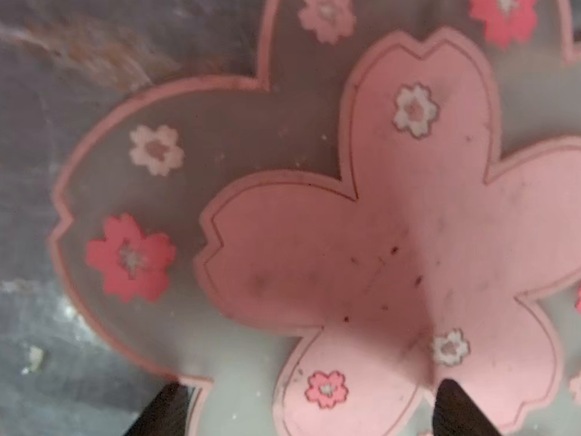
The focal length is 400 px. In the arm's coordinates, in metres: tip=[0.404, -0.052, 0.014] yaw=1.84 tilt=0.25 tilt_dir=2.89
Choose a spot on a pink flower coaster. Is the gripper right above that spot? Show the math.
Pink flower coaster: pixel (364, 223)
Where the gripper would land: (305, 391)
Gap right in the picture: about 0.013 m
Gap up in the picture: about 0.041 m
Picture right, in the arm's axes = (cos(yaw), sin(yaw)) = (cos(1.84), sin(1.84)) = (-0.266, 0.964)
Picture up, in the arm's axes = (-sin(yaw), cos(yaw)) = (-0.964, -0.266)
Move = gap right * picture right + gap up * picture up = 0.013 * (-0.266, 0.964) + 0.041 * (-0.964, -0.266) = (-0.043, 0.002) m
Goal = tip + move = (0.404, -0.052) + (-0.043, 0.002) = (0.361, -0.050) m
Distance to move = sqrt((-0.043)^2 + 0.002^2) = 0.043 m
Lined up (within 0.02 m)? 0.043 >= 0.02, so no
